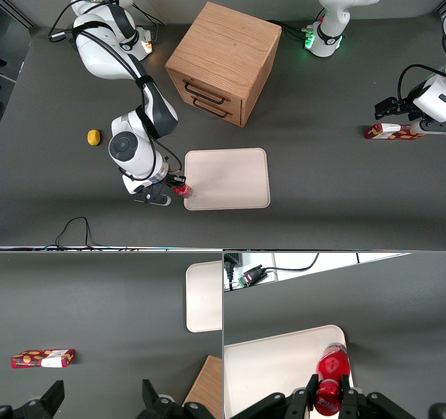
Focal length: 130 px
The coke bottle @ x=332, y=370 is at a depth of 16 cm.
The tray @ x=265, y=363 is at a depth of 37 cm.
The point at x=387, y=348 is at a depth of 33 cm.
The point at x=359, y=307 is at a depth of 34 cm.
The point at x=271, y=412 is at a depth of 10 cm.
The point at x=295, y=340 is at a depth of 36 cm.
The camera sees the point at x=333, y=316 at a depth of 35 cm.
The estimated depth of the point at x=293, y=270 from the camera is 38 cm.
